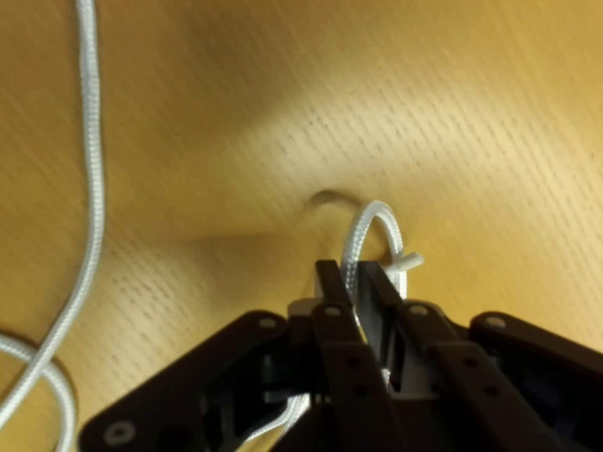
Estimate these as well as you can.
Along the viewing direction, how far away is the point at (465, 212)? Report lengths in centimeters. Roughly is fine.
Its depth is about 22cm.
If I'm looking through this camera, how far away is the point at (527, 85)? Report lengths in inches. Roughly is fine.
Roughly 8in from the viewpoint.
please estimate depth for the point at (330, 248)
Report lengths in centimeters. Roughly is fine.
21cm or so.
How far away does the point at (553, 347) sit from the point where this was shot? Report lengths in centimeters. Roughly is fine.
It's about 11cm away.
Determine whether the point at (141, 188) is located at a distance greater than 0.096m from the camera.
Yes
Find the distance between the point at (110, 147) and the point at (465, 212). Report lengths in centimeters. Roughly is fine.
approx 16cm
